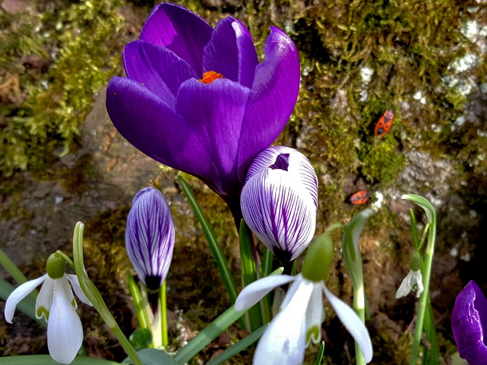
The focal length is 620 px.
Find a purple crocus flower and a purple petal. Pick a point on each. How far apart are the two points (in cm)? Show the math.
Purple crocus flower: at (204, 96), depth ≈ 14.5 cm
Purple petal: at (270, 97), depth ≈ 14.9 cm
Difference in the image plane ≈ 1.6 cm
Depth difference = 14.9 - 14.5 = 0.4 cm
Straight-line distance = √(difference in the image plane² + depth difference²) = √(1.6² + 0.4²) = 1.6 cm
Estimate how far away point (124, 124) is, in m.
0.150
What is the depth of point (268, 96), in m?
0.148
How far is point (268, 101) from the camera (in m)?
0.149
